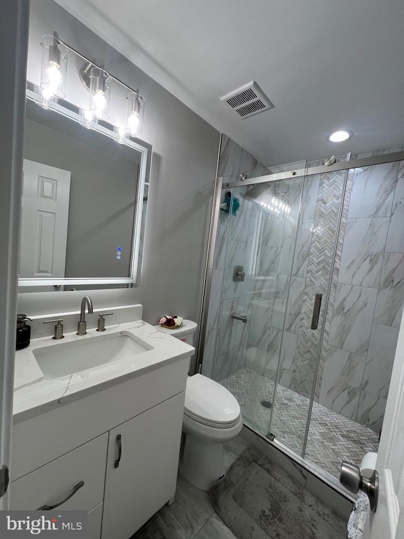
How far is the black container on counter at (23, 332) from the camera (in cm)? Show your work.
Endpoints: (22, 314), (21, 350)
True span ≈ 15.1 cm
Apparent span = √((22 − 21)² + (350 − 314)²) = 36 px
Focal length ≈ 220 px
Depth = focal length × true span ÷ apparent span = 220 × 15.1 ÷ 36 = 92.3 cm
